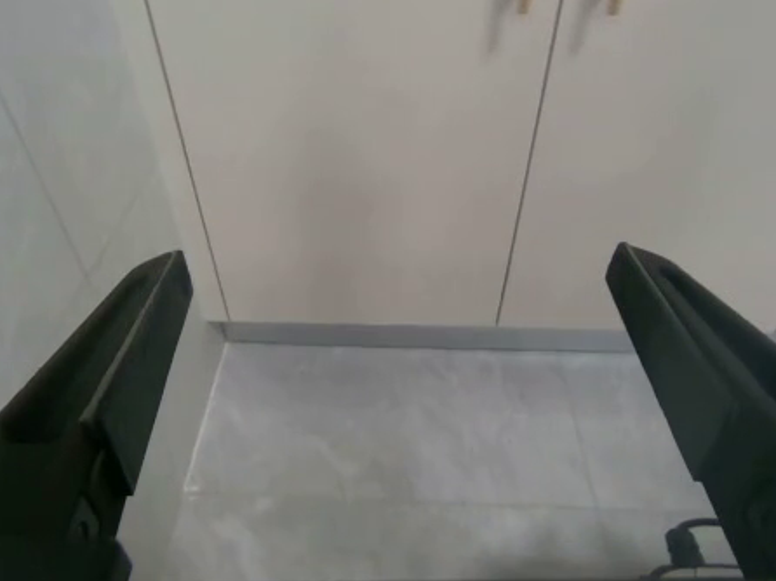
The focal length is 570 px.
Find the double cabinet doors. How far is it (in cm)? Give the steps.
Location: (381, 129)
Endpoints: (187, 148), (529, 148)
Size in pixels = 529 - 187 = 342 px
True size ≈ 37.0 cm
Depth = focal length × true size / size in pixels = 570 × 37.0 / 342 = 61.7 cm
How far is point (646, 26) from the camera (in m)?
0.521
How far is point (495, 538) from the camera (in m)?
0.699
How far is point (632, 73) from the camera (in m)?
0.551
